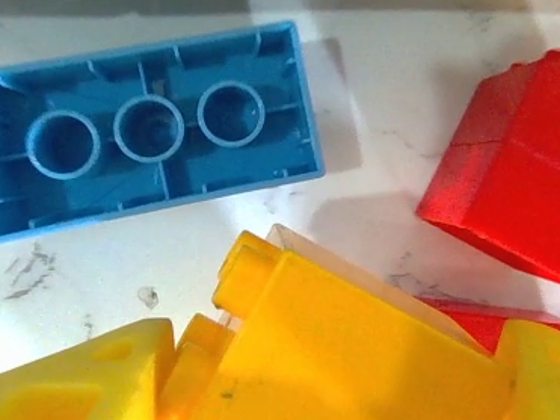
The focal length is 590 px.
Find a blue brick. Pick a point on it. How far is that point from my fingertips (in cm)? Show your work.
Where the fingertips would meet: at (336, 360), depth ~ 9.5 cm
Blue brick: at (82, 139), depth ~ 11.6 cm
Forward = object depth - fingertip depth = 11.6 - 9.5 = 2.1 cm
Right of the fingertips ~ -5.0 cm
Down from the fingertips ~ -3.7 cm
Total distance = sqrt(forward**2 + right**2 + down**2) = sqrt(2.1**2 + (-5.0)**2 + (-3.7)**2) = 6.6 cm
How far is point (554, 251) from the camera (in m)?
0.120
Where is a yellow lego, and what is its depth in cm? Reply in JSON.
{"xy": [340, 405], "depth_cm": 7.8}
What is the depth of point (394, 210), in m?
0.145
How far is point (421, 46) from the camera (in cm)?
14.7
